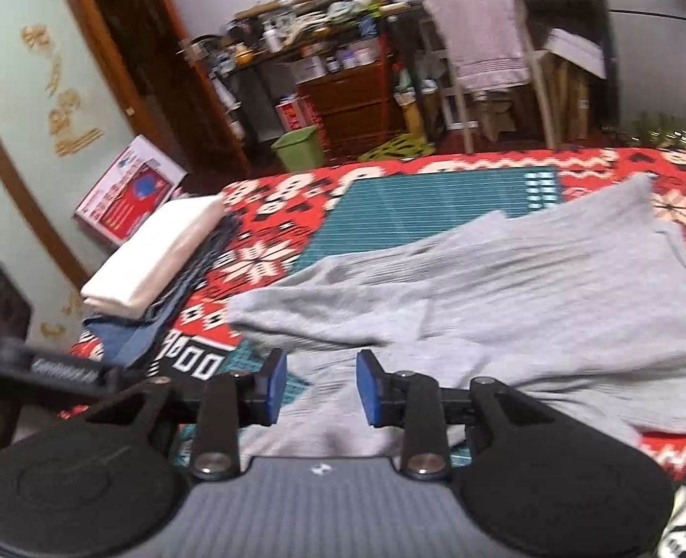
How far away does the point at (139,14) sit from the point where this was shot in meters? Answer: Looks like 1.842 metres.
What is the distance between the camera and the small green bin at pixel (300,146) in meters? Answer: It's 1.898 metres away.
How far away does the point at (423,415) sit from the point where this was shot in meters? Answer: The camera is 0.075 metres from the point at (423,415).
